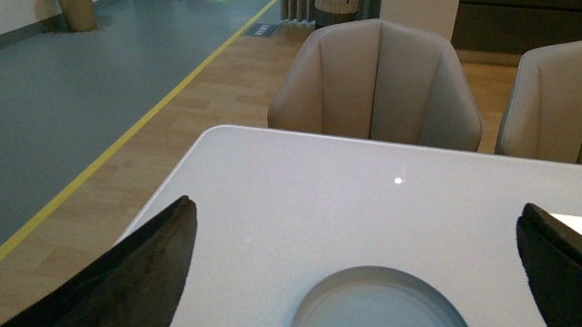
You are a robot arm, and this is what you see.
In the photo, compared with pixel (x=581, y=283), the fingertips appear higher.
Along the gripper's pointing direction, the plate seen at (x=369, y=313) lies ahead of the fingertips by 0.212 m.
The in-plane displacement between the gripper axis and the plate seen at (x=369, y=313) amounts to 0.050 m right and 0.342 m down.
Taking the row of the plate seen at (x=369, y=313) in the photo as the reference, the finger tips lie above it.
